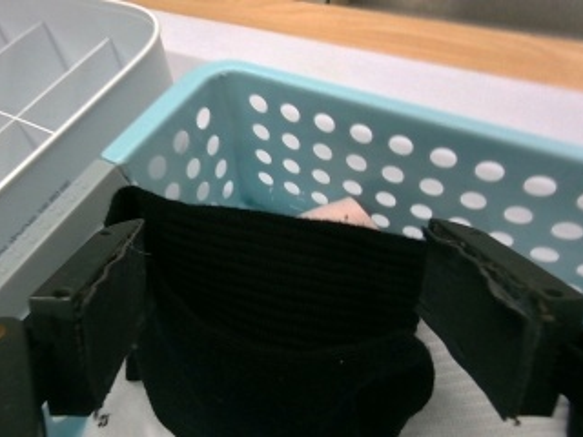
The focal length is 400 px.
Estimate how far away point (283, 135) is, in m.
0.17
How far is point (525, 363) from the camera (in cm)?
6.6
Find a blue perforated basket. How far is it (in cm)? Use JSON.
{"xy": [257, 139], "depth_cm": 18.2}
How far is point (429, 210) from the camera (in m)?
0.16
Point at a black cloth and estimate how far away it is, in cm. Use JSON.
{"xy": [308, 268], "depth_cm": 11.2}
